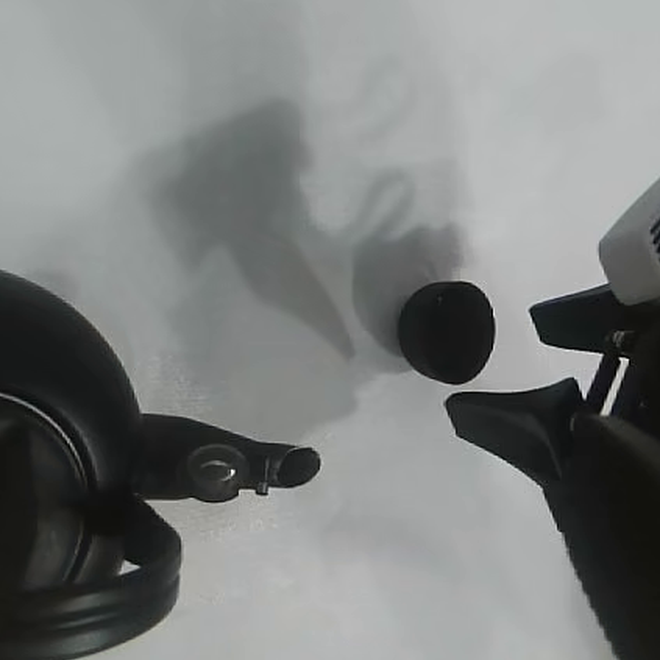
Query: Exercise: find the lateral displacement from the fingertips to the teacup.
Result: 0.077 meters to the right
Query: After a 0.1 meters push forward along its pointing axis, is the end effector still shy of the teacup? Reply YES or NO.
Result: YES
